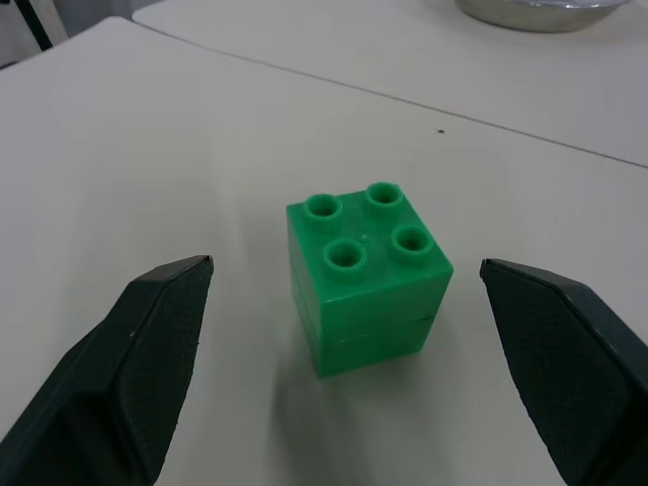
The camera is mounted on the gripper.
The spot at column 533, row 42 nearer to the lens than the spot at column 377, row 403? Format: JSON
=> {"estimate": false}
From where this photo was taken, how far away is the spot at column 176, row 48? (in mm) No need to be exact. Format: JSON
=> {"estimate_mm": 275}
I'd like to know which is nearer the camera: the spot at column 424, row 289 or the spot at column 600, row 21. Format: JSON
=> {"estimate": "spot at column 424, row 289"}
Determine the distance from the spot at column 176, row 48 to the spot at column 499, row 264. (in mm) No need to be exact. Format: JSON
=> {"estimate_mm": 269}
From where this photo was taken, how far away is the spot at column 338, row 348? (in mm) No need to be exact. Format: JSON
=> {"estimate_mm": 105}
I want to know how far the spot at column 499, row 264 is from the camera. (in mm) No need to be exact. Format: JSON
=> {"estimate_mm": 98}
